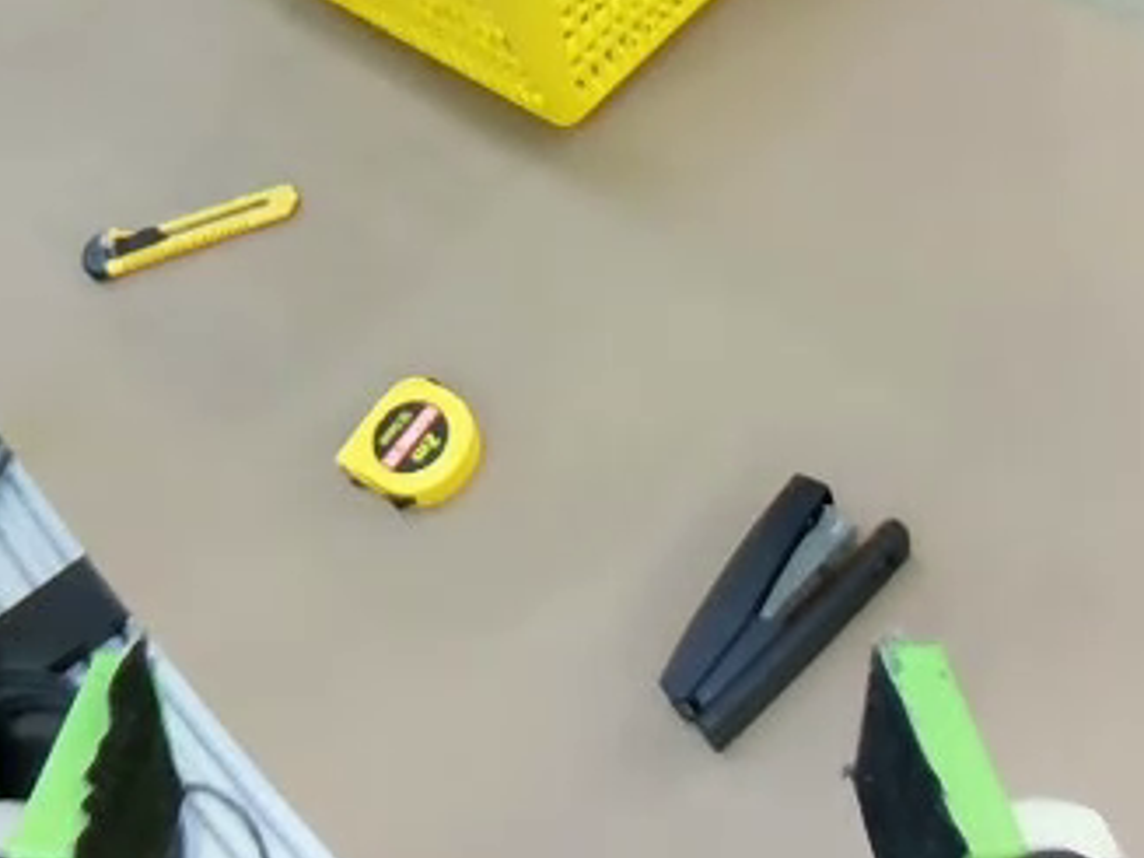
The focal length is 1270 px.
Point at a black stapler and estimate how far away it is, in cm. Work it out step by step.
Position in the image: (806, 565)
Endpoints: (728, 563), (819, 645)
Span in the image = √((819 − 728)² + (645 − 563)²) = 122 px
Real span ≈ 5.2 cm
Distance from the camera = focal length × real span / span in the image = 1270 × 5.2 / 122 = 54.1 cm
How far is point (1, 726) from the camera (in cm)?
73.8
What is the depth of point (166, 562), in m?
0.632
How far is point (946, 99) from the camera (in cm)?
65.8
